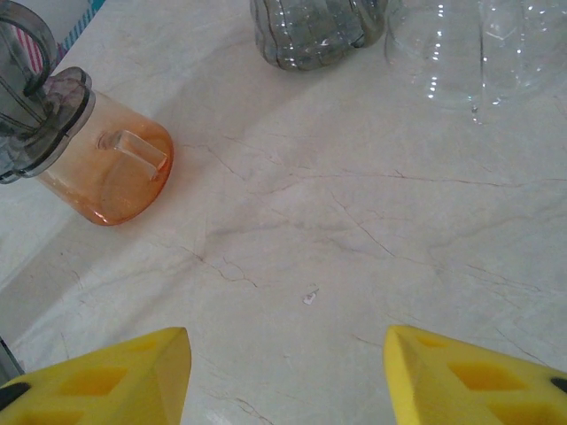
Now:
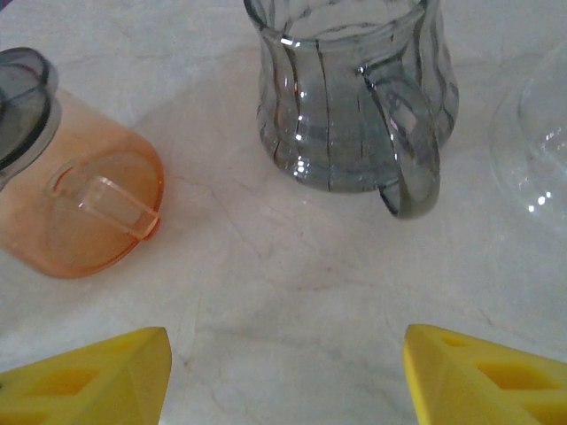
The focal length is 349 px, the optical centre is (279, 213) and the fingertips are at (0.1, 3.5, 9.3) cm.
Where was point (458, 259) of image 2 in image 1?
[378, 143]
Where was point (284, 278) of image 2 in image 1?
[261, 188]
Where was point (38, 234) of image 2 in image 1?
[92, 186]
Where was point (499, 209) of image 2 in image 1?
[404, 102]
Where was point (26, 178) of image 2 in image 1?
[79, 143]
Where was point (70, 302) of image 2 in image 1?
[120, 243]
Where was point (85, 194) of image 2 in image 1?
[119, 140]
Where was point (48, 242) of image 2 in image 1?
[99, 193]
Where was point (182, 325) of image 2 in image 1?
[196, 236]
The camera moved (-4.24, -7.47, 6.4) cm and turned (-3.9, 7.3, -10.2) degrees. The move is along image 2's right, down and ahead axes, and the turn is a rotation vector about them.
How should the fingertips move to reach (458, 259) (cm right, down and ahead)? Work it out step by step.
In image 1: (378, 143)
Lens distortion: small
Without the rotation = (378, 143) rotated by (3.9, -7.3, 10.2) degrees = (345, 135)
Disparity in y = 135 − 259 = -124 px
Pixels from centre = 135 − 213 = -78 px
Depth = (focal length × move down − pixels from centre × move ahead) ÷ disparity = (349 × (-7.47) − (-78) × 6.4) ÷ (-124) = (-2607.03 − (-499.2)) ÷ (-124) = -2107.83 ÷ (-124) = 17.0 cm
Right of the camera = (x − centre x) × depth ÷ focal length = (458 − 279) × 17.0 ÷ 349 = 8.7 cm
Down from the camera = (y − centre y) × depth ÷ focal length = (259 − 213) × 17.0 ÷ 349 = 2.2 cm
Offset = (right, down, depth) − fingertips = (8.7, 2.2, 17.0) − (0.1, 3.5, 9.3) = (8.6, -1.3, 7.7) cm
Between the fingers? no
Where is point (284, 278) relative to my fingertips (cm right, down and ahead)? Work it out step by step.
In image 1: (261, 188)
Lens distortion: small
Without the rotation = (261, 188) rotated by (3.9, -7.3, 10.2) degrees = (223, 157)
Disparity in y = 157 − 278 = -121 px
Pixels from centre = 157 − 213 = -56 px
Depth = (focal length × move down − pixels from centre × move ahead) ÷ disparity = (349 × (-7.47) − (-56) × 6.4) ÷ (-121) = (-2607.03 − (-358.4)) ÷ (-121) = -2248.63 ÷ (-121) = 18.6 cm
Right of the camera = (x − centre x) × depth ÷ focal length = (284 − 279) × 18.6 ÷ 349 = 0.3 cm
Down from the camera = (y − centre y) × depth ÷ focal length = (278 − 213) × 18.6 ÷ 349 = 3.5 cm
Offset = (right, down, depth) − fingertips = (0.3, 3.5, 18.6) − (0.1, 3.5, 9.3) = (0.2, 0.0, 9.3) cm
Between the fingers? no
